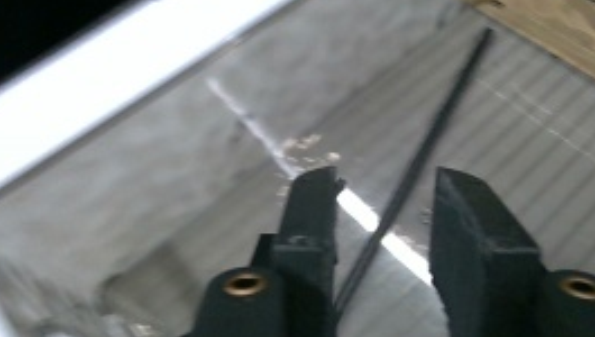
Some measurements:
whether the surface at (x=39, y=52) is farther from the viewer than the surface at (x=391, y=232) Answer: yes
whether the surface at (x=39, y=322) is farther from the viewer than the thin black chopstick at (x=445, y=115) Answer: no
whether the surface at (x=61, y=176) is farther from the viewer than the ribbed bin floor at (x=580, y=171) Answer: no
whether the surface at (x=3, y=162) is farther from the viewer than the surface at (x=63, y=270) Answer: yes
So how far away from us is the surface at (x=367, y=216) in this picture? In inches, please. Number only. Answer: 8.3
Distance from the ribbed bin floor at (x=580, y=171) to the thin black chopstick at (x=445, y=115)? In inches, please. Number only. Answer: 2.6
